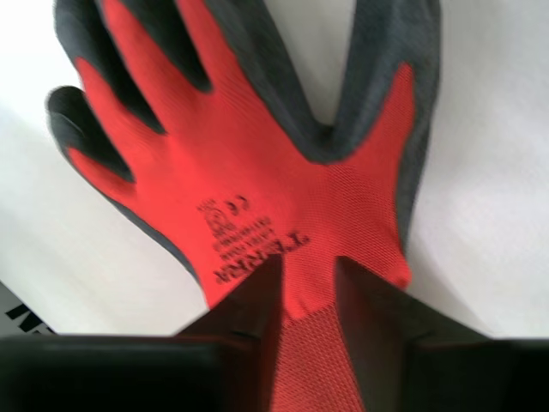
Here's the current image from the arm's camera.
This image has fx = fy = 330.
**Question:** Where along the depth axis is the spot at pixel column 327, row 374, counting from the camera? In centimetres, please. Return JSON.
**Answer:** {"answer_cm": 12.7}

**Question:** Where along the depth axis is the spot at pixel column 522, row 331, counting from the camera? In centimetres, please. Return JSON.
**Answer:** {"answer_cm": 14.0}

**Question:** Where along the depth axis is the spot at pixel column 245, row 71, counting from the camera? In centimetres, please. Return JSON.
**Answer:** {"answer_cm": 11.4}

**Question:** Where along the depth axis is the spot at pixel column 236, row 393, counting from the camera? In centimetres, please. Return JSON.
**Answer:** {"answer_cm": 4.2}

**Question:** Where along the depth axis is the spot at pixel column 250, row 280, counting from the camera? In centimetres, please. Return JSON.
**Answer:** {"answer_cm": 8.3}

